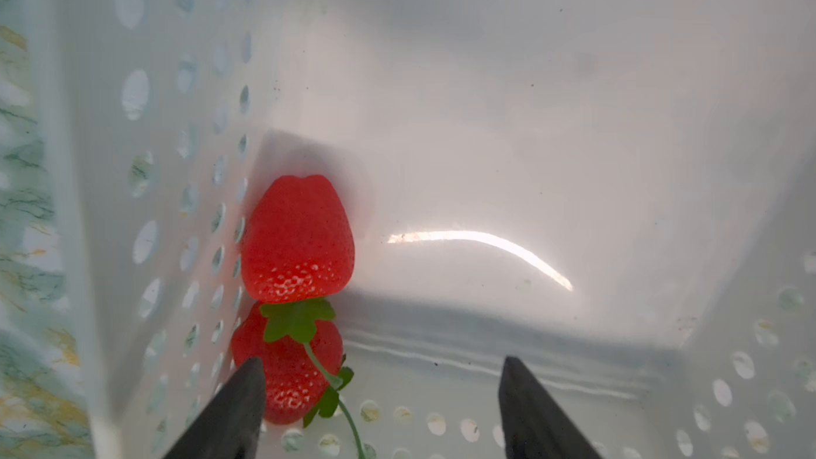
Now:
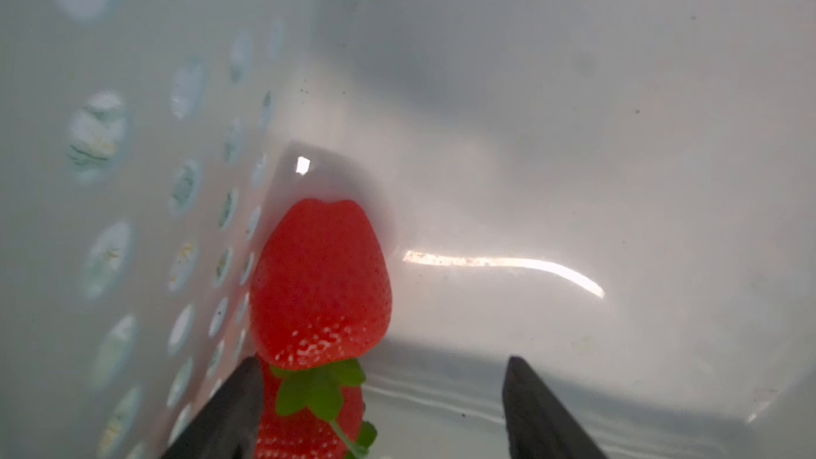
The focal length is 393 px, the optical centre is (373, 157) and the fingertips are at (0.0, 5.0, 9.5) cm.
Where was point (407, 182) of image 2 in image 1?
[364, 158]
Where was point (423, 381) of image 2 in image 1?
[397, 333]
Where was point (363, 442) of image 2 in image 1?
[340, 375]
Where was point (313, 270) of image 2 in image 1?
[288, 224]
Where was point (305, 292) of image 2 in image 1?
[281, 241]
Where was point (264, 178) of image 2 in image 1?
[249, 159]
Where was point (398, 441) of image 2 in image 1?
[380, 389]
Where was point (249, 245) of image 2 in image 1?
[240, 211]
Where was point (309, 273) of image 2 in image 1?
[284, 227]
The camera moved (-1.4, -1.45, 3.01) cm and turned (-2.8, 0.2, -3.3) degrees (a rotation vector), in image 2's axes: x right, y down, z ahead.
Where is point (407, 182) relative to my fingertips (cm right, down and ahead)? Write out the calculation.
Same point in image 1: (364, 158)
Lens distortion: small
With the camera's turn undone = (364, 158) rotated by (2.8, -0.2, 3.3) degrees = (363, 138)
Disparity in x = 363 - 407 = -44 px
Pixels from centre = 363 - 373 = -10 px
Depth = (focal length * move right - pixels from centre * move ahead) / disparity = (393 * (-1.4) - (-10) * 3.01) / (-44) = (-550.2 - (-30.1)) / (-44) = -520.1 / (-44) = 11.8 cm
Right of the camera = (x - centre x) * depth / focal length = (407 - 373) * 11.8 / 393 = 1.0 cm
Down from the camera = (y - centre y) * depth / focal length = (182 - 157) * 11.8 / 393 = 0.8 cm
From the fingertips = (right, down, depth) - fingertips = (1.0, 0.8, 11.8) - (0.0, 5.0, 9.5) = (1.0, -4.2, 2.3) cm
Would closing now pinch that exact spot? no
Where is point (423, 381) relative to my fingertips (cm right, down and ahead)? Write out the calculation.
Same point in image 1: (397, 333)
Lens distortion: small
With the camera's turn undone = (397, 333) rotated by (2.8, -0.2, 3.3) degrees = (386, 311)
Disparity in y = 311 - 381 = -70 px
Pixels from centre = 311 - 157 = 154 px
Depth = (focal length * move down - pixels from centre * move ahead) / disparity = (393 * (-1.45) - 154 * 3.01) / (-70) = (-569.85 - 463.54) / (-70) = -1033.39 / (-70) = 14.8 cm
Right of the camera: about 1.8 cm
Down from the camera: about 7.9 cm
From the fingertips = (right, down, depth) - fingertips = (1.8, 7.9, 14.8) - (0.0, 5.0, 9.5) = (1.8, 2.9, 5.3) cm
Would closing now pinch that exact spot? no
